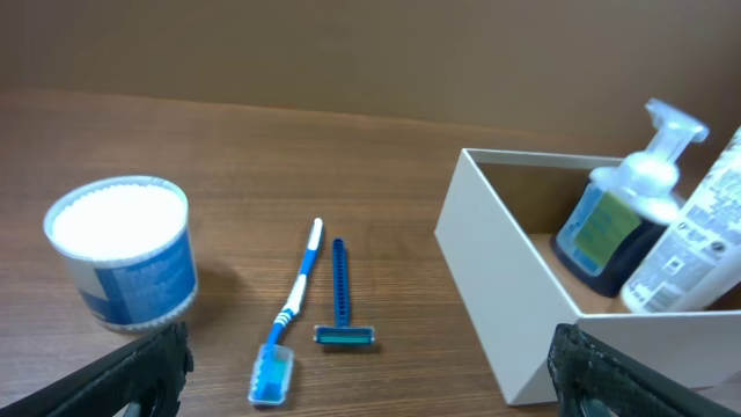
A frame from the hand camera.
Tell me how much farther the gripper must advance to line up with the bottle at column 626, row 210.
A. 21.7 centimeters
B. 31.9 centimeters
A. 21.7 centimeters
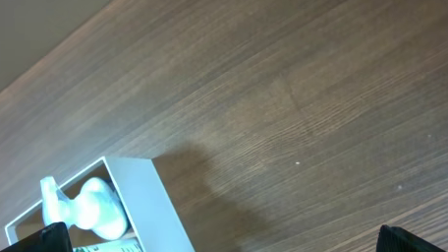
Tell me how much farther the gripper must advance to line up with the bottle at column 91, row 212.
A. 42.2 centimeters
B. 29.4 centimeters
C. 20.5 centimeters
C. 20.5 centimeters
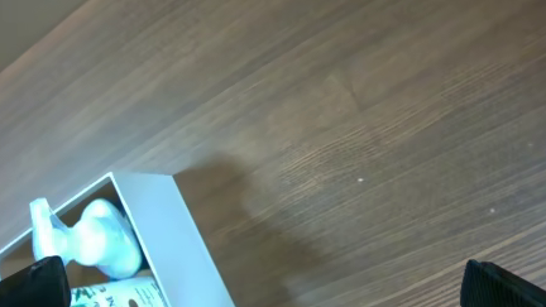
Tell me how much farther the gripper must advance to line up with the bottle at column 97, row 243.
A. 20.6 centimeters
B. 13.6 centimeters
A. 20.6 centimeters
